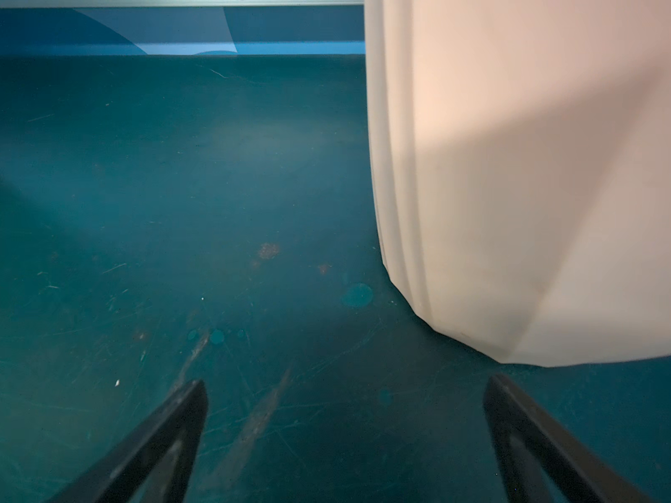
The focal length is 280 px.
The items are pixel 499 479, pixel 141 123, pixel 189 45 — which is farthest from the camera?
pixel 189 45

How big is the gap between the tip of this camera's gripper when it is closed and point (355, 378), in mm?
61

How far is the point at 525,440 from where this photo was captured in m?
0.08

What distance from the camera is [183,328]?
16.9 cm

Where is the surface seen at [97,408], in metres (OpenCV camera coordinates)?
(-0.119, 0.073, 0.147)

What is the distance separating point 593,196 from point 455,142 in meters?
0.03

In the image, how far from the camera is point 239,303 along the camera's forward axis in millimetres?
177

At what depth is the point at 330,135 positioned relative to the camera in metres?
0.27

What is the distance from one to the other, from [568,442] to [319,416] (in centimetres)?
10.5

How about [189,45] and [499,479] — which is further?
[189,45]

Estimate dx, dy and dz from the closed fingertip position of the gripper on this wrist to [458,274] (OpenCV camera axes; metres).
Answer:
(0.046, -0.036, 0.008)

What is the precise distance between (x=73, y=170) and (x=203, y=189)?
11.9 cm

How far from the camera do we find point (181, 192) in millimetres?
226

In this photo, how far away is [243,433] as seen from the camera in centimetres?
14.2

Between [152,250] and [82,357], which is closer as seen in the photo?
[82,357]

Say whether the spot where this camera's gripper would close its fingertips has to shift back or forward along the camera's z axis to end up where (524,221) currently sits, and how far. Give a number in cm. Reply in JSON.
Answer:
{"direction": "back", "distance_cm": 2.9}

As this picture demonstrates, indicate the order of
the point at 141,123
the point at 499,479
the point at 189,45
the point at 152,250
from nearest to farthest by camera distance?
the point at 499,479
the point at 152,250
the point at 141,123
the point at 189,45

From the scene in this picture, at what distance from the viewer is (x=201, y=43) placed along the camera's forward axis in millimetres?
348

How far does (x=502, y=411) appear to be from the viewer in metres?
0.09

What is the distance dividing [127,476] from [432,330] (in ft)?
0.47

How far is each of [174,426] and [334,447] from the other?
3.22 inches

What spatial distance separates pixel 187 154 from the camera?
0.25m

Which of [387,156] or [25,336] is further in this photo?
[25,336]

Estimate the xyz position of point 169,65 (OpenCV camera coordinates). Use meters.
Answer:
(-0.208, -0.218, 0.339)

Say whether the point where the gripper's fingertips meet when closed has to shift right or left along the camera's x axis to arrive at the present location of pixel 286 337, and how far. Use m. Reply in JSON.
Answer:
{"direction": "left", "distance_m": 0.027}

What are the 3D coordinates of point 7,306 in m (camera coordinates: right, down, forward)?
(-0.200, 0.031, 0.175)

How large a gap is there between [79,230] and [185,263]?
3.50 inches
